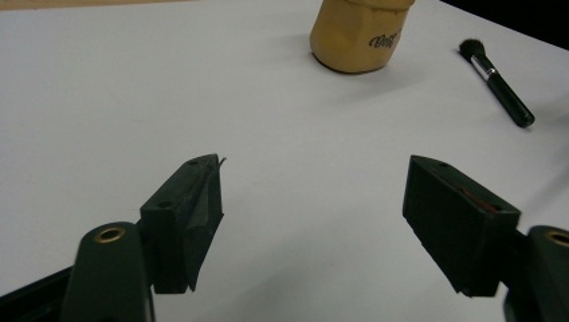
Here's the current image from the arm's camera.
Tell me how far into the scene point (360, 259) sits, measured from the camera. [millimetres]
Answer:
140 millimetres.
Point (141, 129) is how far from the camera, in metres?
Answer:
Its depth is about 0.182 metres.
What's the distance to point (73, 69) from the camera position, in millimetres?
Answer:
220 millimetres, roughly.
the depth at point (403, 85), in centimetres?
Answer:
27.4 centimetres, roughly.
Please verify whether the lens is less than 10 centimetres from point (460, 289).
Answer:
yes
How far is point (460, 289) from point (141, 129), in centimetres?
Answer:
It's about 18.1 centimetres.
